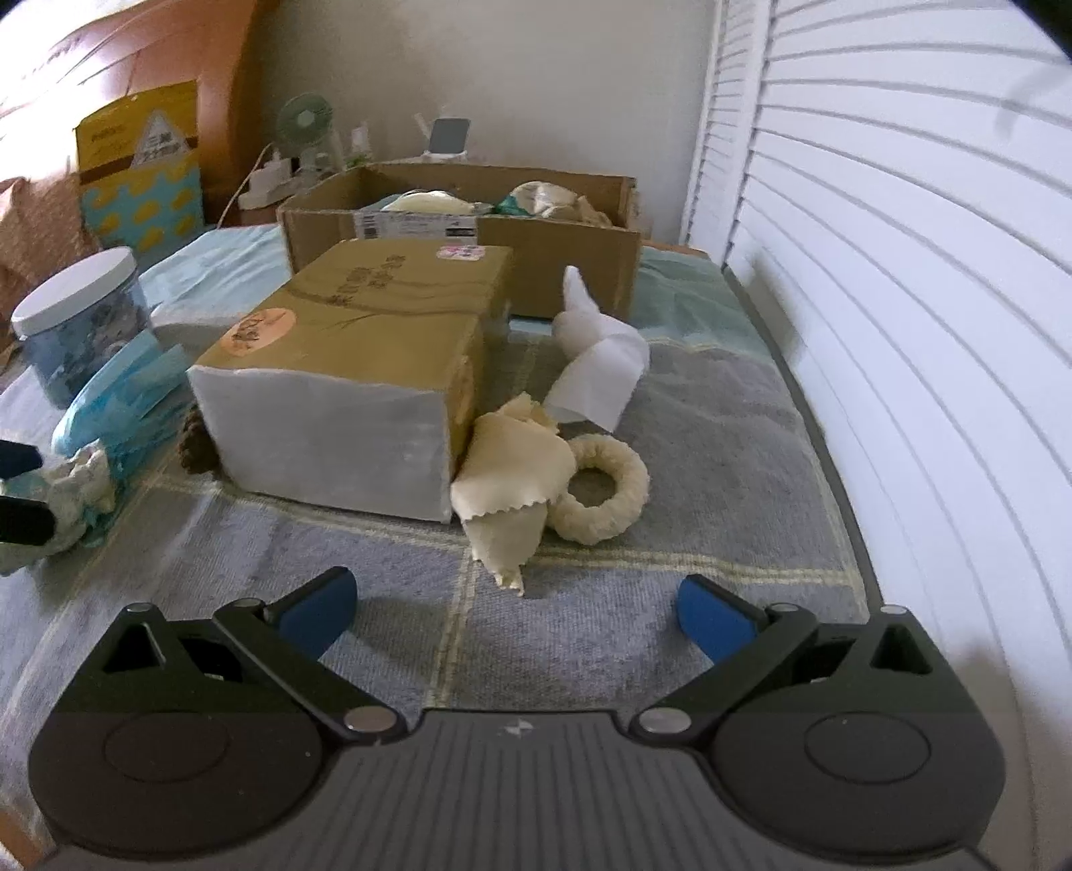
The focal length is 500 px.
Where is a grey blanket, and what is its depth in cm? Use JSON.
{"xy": [742, 509], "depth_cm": 18.5}
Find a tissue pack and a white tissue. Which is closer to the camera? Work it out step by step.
Tissue pack: pixel (340, 394), depth ≈ 14.3 cm
White tissue: pixel (604, 349), depth ≈ 19.6 cm
Depths: 14.3 < 19.6
Answer: tissue pack
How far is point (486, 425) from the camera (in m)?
0.170
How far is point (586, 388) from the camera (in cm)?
19.0
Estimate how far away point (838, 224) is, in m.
0.227
